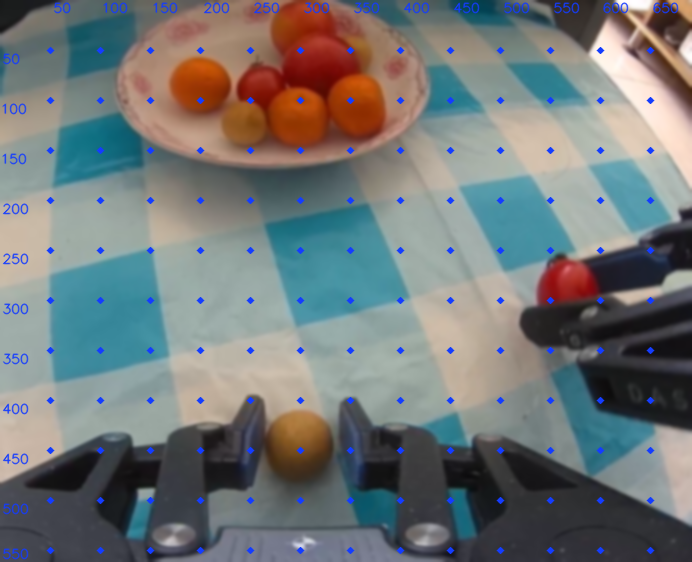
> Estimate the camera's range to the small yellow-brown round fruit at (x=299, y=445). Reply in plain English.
The small yellow-brown round fruit at (x=299, y=445) sits about 13.8 centimetres away.
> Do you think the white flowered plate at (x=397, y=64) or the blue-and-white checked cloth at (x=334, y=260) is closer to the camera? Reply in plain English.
It's the blue-and-white checked cloth.
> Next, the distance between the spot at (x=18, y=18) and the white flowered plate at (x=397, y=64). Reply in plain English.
Just about 29.9 centimetres.
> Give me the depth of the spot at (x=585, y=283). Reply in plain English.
I'd estimate 16.8 centimetres.
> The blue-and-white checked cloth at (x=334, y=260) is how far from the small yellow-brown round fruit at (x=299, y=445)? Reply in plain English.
Estimated: 9.6 centimetres.
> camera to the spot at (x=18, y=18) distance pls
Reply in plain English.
I'd estimate 21.7 centimetres.
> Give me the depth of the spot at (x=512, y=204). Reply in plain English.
I'd say 23.9 centimetres.
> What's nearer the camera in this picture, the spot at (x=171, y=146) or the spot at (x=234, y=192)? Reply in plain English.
That would be the spot at (x=171, y=146).
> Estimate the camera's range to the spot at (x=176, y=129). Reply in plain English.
Estimated at 21.5 centimetres.
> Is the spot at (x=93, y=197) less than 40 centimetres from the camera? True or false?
True
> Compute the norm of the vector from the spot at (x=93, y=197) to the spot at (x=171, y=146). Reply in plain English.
Approximately 6.1 centimetres.
